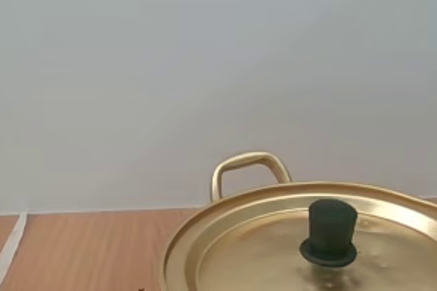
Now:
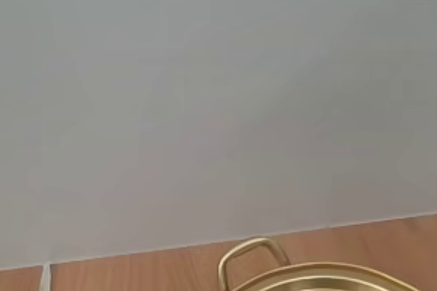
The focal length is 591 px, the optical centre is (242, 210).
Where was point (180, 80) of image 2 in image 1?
[190, 0]
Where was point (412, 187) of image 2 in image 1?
[427, 161]
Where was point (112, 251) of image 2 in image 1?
[97, 205]
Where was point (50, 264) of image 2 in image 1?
[27, 214]
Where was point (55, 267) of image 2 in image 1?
[32, 216]
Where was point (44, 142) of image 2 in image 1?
[40, 59]
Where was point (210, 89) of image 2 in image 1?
[220, 15]
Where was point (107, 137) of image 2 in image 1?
[107, 61]
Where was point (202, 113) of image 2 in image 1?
[210, 43]
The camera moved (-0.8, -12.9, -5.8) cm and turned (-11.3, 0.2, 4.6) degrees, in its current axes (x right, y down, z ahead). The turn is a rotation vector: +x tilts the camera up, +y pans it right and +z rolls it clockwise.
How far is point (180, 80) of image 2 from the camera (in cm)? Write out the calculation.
In image 1: (190, 0)
Lens distortion: small
Corrected for the turn = (190, 0) rotated by (11.3, -0.2, -4.6) degrees = (159, -137)
Disparity in y = -137 - 80 = -217 px
Pixels from centre = -137 - 210 = -347 px
Depth = (focal length · move down - pixels from centre · move ahead) / disparity = (591 · (-12.9) - (-347) · (-5.8)) / (-217) = (-7623.9 - 2012.6) / (-217) = -9636.5 / (-217) = 44.4 cm
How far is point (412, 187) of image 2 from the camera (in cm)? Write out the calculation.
In image 1: (427, 161)
Lens distortion: small
Corrected for the turn = (427, 161) rotated by (11.3, -0.2, -4.6) degrees = (422, 25)
Disparity in y = 25 - 187 = -162 px
Pixels from centre = 25 - 210 = -185 px
Depth = (focal length · move down - pixels from centre · move ahead) / disparity = (591 · (-12.9) - (-185) · (-5.8)) / (-162) = (-7623.9 - 1073) / (-162) = -8696.9 / (-162) = 53.7 cm
